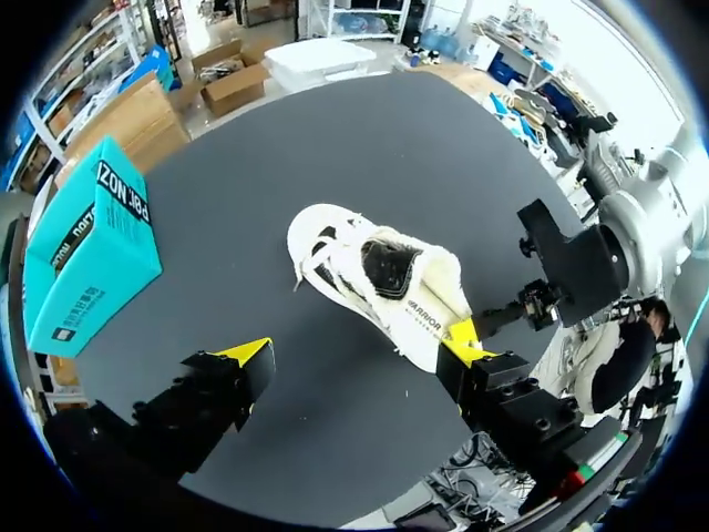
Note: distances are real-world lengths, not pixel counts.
<question>Please determine how far apart the spot at [479, 214] and the spot at [283, 112] are.</question>
<answer>40.7 centimetres</answer>
<question>Give me the depth of the spot at [407, 431].</question>
<answer>22.9 centimetres</answer>
<question>What's the depth of the spot at [283, 112] in this frame?</question>
<answer>37.6 centimetres</answer>
